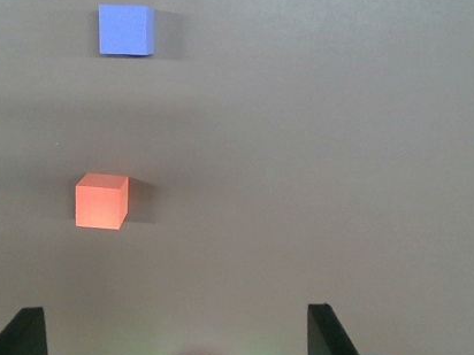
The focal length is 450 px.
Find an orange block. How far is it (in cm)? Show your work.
Location: (102, 194)
Edges: (99, 228), (103, 175)
Size in pixels = sqrt((103 - 99)**2 + (228 - 175)**2) = 53 px
Real size ~ 7.6 cm
Depth = focal length * real size / size in pixels = 450 * 7.6 / 53 = 64.5 cm
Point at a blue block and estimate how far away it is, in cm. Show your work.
Location: (125, 25)
Edges: (99, 30), (153, 30)
Size in pixels = 153 - 99 = 54 px
Real size ~ 6.8 cm
Depth = focal length * real size / size in pixels = 450 * 6.8 / 54 = 56.7 cm
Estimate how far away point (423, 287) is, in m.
0.687
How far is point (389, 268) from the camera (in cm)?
68.2
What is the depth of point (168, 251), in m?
0.694
